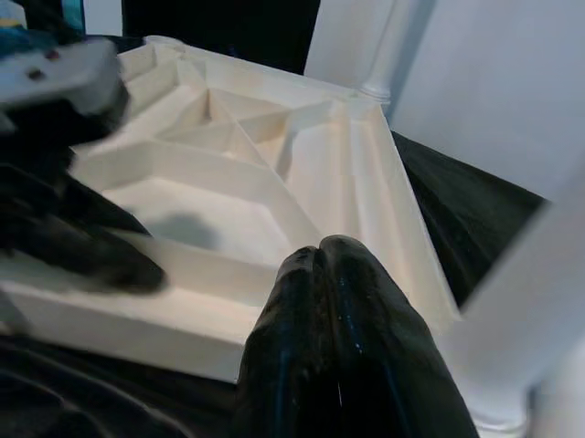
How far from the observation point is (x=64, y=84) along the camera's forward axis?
133mm

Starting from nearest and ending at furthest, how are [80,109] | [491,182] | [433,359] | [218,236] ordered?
[433,359] → [80,109] → [218,236] → [491,182]

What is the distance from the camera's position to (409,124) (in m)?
0.624

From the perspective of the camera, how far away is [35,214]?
14.9 cm

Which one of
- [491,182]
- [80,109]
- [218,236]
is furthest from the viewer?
[491,182]

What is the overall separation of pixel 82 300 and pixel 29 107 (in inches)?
3.46

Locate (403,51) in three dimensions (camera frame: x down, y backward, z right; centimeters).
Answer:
(-27.5, -61.9, 18.6)

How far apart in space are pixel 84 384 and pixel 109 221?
75mm

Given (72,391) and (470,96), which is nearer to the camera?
(72,391)

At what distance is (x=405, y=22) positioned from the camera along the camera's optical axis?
0.590 m

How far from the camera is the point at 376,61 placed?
2.048 ft

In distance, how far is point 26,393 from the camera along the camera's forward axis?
16.4 cm

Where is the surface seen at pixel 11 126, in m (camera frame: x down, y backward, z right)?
(-0.033, -0.136, -0.104)

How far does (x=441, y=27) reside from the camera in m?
0.579

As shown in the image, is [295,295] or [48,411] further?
[48,411]

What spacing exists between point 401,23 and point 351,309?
639 mm

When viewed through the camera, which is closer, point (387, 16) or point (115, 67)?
point (115, 67)

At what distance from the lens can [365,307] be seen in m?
0.063

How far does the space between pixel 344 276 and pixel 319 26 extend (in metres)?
0.767

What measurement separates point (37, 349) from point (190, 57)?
0.360 meters

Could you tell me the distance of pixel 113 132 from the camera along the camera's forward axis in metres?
0.150

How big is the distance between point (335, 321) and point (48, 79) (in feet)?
0.451

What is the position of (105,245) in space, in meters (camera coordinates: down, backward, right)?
(0.013, -0.163, -0.083)
